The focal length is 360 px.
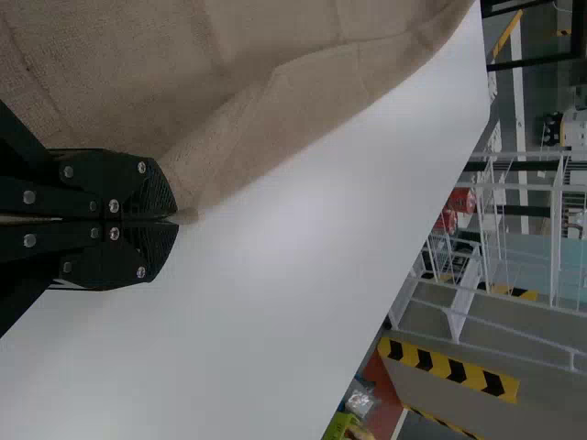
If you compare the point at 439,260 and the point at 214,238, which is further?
the point at 439,260

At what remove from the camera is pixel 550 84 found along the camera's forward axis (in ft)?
23.425

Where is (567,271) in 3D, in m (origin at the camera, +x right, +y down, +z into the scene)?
(1.596, 0.321, 2.119)

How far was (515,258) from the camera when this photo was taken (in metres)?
2.415

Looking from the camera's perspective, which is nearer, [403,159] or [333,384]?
[333,384]

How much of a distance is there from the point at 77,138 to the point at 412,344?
235.6 cm

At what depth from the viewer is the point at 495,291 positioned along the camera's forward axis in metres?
2.348

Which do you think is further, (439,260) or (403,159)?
(439,260)

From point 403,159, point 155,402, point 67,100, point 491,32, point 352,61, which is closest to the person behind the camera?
point 67,100

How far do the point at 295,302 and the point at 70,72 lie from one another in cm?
30.9

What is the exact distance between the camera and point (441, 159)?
749 mm

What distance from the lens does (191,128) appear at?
307mm

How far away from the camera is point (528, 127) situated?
5747 mm

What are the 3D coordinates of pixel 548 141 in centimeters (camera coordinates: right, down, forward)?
(499.8, -152.3, 712.1)

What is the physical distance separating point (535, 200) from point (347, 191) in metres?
7.142

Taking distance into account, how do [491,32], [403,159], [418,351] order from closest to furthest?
[403,159], [418,351], [491,32]

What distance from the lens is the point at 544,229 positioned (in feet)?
24.196

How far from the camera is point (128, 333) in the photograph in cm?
27.4

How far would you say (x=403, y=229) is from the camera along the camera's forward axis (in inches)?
24.90

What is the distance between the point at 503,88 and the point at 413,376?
3.695 meters

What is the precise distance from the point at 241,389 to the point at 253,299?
0.092m

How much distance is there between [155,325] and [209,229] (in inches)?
3.61

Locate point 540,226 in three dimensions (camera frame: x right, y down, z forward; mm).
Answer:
(4994, 186, 7363)
